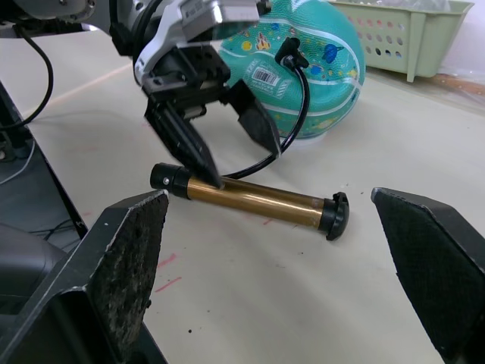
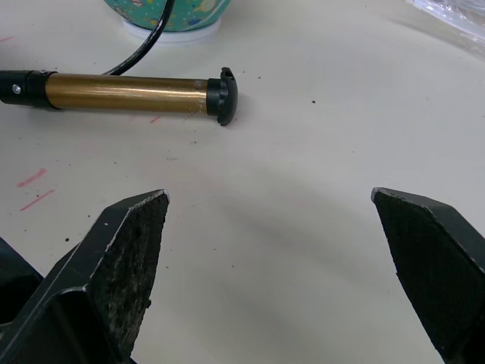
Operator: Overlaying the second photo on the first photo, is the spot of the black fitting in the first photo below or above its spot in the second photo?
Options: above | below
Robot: below
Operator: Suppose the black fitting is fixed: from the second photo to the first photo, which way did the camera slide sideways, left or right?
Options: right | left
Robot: left
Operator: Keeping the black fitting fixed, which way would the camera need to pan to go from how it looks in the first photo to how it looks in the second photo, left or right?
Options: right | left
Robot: right
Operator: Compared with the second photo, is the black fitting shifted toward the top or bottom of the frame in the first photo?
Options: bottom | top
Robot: bottom
